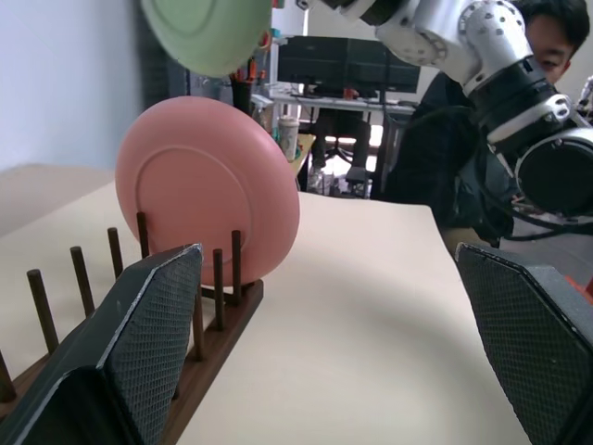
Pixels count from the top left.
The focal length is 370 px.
- In this photo, does pixel x=91, y=319 lie less than 35 millimetres from the point the shot was taken from?
- nope
- What's the range from the camera to pixel x=578, y=368? (in mm)
- 60 millimetres
- what depth is pixel x=212, y=109 at
(in mm)
- 306 millimetres
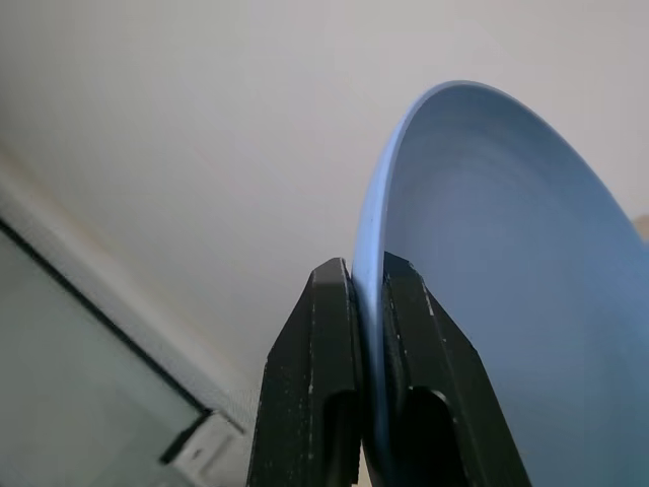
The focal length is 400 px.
- In this photo, does pixel x=299, y=308 lie less than 50 millimetres from the point the shot was taken from?
- nope
- What's the range from the camera to pixel x=331, y=344? (in mm)
- 65 millimetres
- what depth is pixel x=507, y=102 at
(in mm)
- 162 millimetres
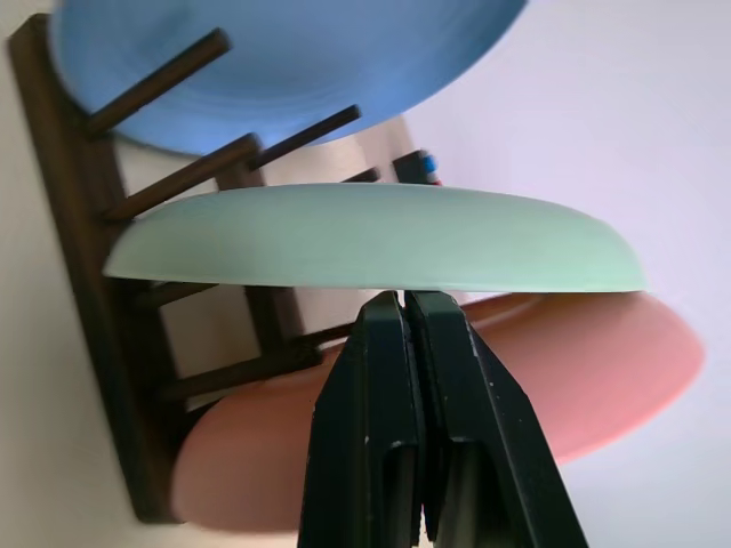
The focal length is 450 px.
- In this photo, does pixel x=135, y=90 lie less than 300 millimetres from the point the shot was taken from?
- yep
- What's the range from the camera to pixel x=50, y=161? (in mm)
- 166 millimetres
- what depth is pixel x=621, y=375 at
(in mm)
- 106 millimetres
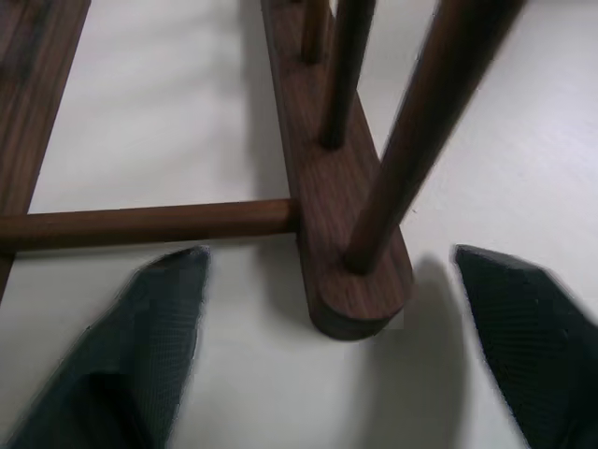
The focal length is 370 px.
- In this photo, does pixel x=334, y=183 lie less than 300 millimetres from the point the shot was taken from?
- yep
- What's the range from the camera to pixel x=210, y=28? (in mm)
- 178 millimetres
- what depth is pixel x=203, y=416 at
(in mm)
- 91 millimetres
